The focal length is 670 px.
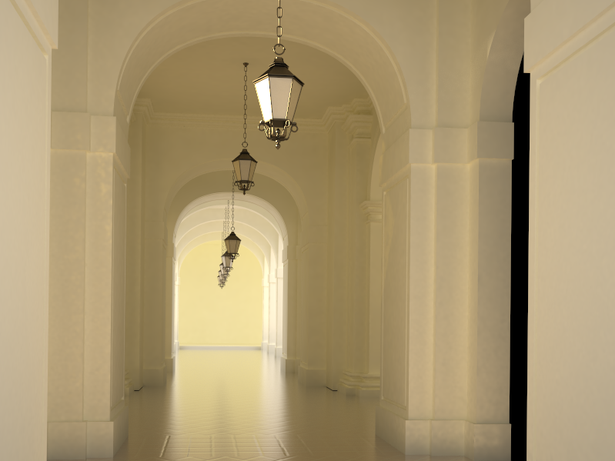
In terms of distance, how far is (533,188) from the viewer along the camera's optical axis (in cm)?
530

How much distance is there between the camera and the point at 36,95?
14.8ft

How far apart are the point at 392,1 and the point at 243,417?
660 cm

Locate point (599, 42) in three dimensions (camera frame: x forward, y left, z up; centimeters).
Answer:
(457, -185, 118)

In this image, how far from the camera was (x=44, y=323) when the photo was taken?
4.62 meters

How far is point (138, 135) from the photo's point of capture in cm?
1562

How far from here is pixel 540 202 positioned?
17.0 ft

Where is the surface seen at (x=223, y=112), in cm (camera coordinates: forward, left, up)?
(1658, 202, 279)

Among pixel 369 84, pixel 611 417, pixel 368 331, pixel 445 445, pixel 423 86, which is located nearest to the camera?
pixel 611 417

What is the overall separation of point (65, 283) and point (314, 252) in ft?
31.7

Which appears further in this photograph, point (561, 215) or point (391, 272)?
point (391, 272)

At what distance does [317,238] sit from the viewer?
665 inches

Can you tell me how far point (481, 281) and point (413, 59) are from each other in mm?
2867

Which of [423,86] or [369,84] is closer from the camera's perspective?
[423,86]

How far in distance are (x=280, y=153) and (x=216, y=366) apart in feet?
30.2

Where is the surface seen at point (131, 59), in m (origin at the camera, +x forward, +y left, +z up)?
(8.51, 2.16, 2.07)

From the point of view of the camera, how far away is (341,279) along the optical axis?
15852 mm

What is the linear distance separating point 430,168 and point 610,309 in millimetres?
4560

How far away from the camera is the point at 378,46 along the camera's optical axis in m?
8.94

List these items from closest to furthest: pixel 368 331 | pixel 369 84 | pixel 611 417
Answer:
pixel 611 417 → pixel 369 84 → pixel 368 331

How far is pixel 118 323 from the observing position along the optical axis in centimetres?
838

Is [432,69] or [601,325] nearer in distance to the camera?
[601,325]

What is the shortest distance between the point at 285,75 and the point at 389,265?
11.8 ft
